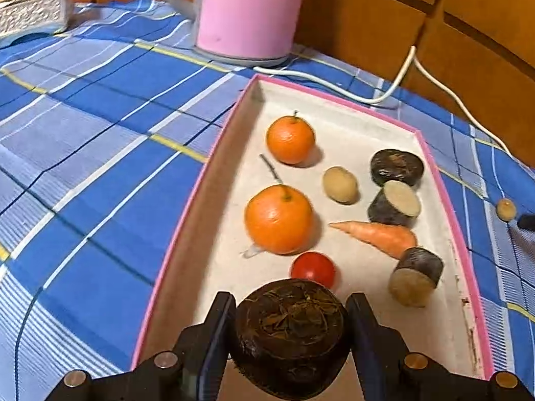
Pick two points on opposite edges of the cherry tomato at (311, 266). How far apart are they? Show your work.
Real span ≈ 2.4 cm
Opposite edges: (293, 261), (335, 274)
Span in the image = sqrt((335 - 293)^2 + (274 - 261)^2) = 44 px
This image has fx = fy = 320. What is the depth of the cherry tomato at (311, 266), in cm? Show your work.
Depth = focal length * real span / span in the image = 320 * 2.4 / 44 = 17.5 cm
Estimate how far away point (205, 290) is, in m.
0.163
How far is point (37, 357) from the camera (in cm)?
11.5
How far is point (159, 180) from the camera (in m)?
0.212
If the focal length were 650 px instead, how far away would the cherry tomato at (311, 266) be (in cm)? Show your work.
Depth = focal length * real span / span in the image = 650 * 2.4 / 44 = 35.5 cm
